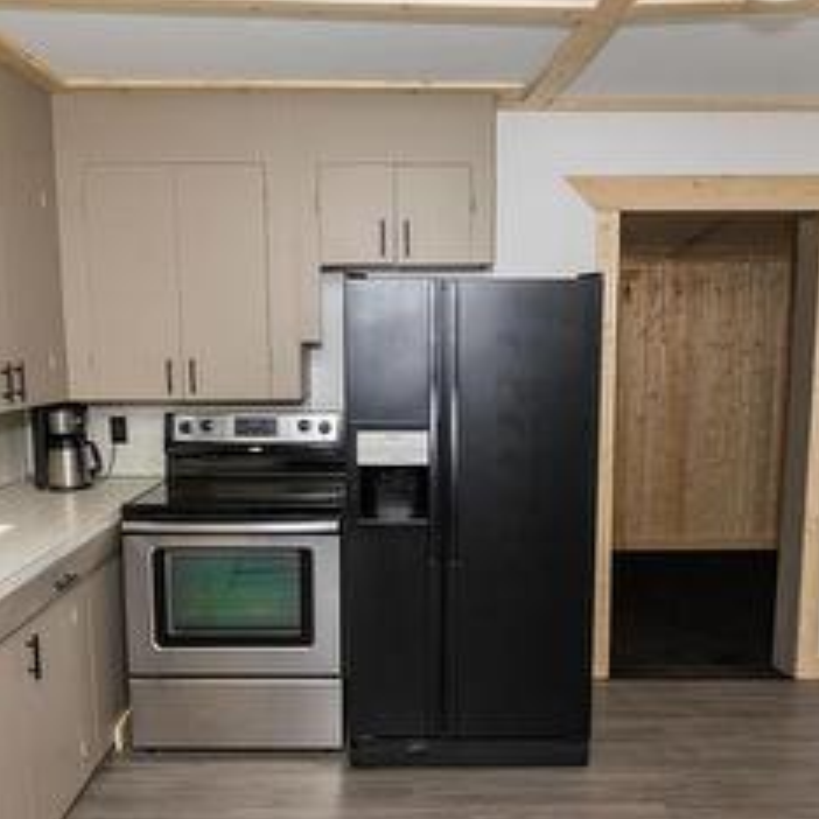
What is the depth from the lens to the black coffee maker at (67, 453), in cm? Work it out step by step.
Edge pixels: (67, 403), (67, 491)
Real size across the view ≈ 36.0 cm
Apparent size = 491 - 403 = 88 px
Focal length ≈ 830 px
Distance from the camera = focal length · real size / apparent size = 830 · 36.0 / 88 = 339.5 cm
